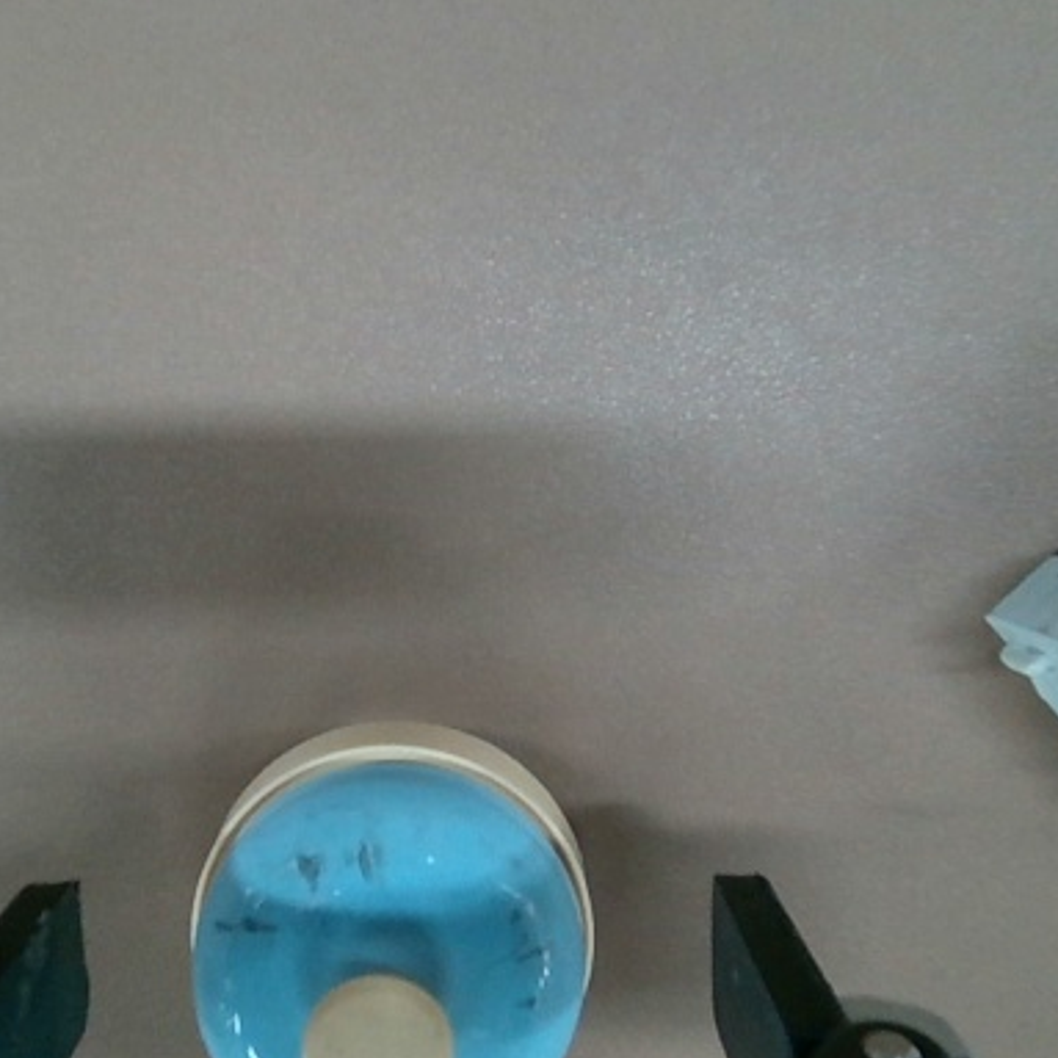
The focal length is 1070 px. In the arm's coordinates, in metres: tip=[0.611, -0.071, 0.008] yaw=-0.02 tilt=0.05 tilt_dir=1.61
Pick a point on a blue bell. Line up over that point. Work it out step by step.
Blue bell: pixel (388, 943)
Going straight down, the gripper lands at: (397, 899)
Error right in the image ~ 0.000 m
Error up in the image ~ 0.004 m
Image right, in the arm's axes = (cos(yaw), sin(yaw)) = (cos(-0.02), sin(-0.02)) = (1.000, -0.020)
Image up, in the arm's axes = (-sin(yaw), cos(yaw)) = (0.020, 1.000)
Move = error right * image right + error up * image up = 0.000 * (1.000, -0.020) + 0.004 * (0.020, 1.000) = (0.000, 0.004) m
Goal = tip + move = (0.611, -0.071) + (0.000, 0.004) = (0.611, -0.067) m
Distance to move = sqrt(0.000**2 + 0.004**2) = 0.004 m
Lined up before the move (within 0.02 m)? 0.004 < 0.02, so yes
